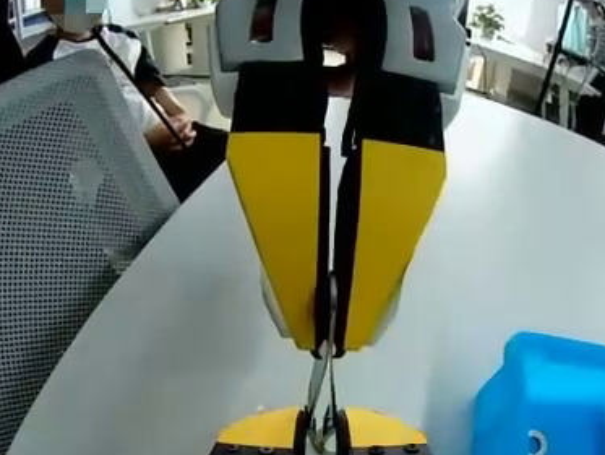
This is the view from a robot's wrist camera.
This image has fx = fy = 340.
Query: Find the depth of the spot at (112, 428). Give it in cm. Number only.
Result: 14
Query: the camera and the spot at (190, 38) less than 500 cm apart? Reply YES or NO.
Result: YES
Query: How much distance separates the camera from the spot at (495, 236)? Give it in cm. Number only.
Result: 26
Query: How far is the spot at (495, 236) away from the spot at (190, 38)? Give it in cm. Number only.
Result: 370
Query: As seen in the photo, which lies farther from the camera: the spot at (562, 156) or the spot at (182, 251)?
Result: spot at (562, 156)
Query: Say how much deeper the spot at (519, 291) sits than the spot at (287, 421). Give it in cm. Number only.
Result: 12
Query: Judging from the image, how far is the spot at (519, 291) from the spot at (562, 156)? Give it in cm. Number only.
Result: 37
